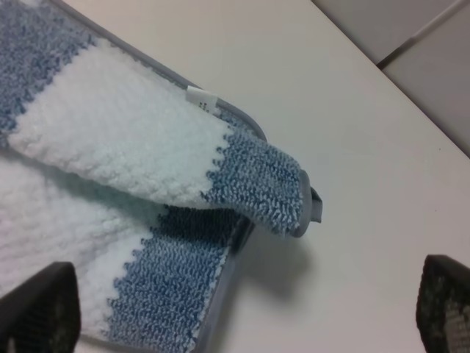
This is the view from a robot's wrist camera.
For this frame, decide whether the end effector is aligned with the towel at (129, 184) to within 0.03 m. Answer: nope
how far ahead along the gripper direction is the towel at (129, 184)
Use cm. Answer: ~9.5 cm
